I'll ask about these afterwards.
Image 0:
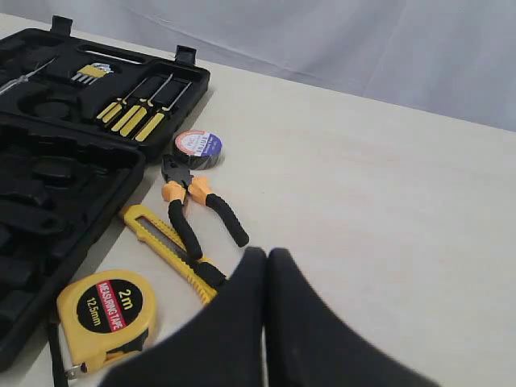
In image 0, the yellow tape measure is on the left.
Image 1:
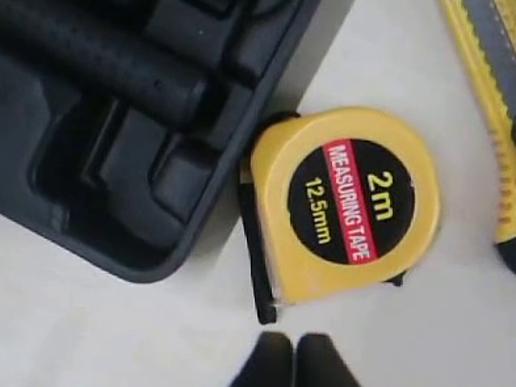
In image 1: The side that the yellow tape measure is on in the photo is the right.
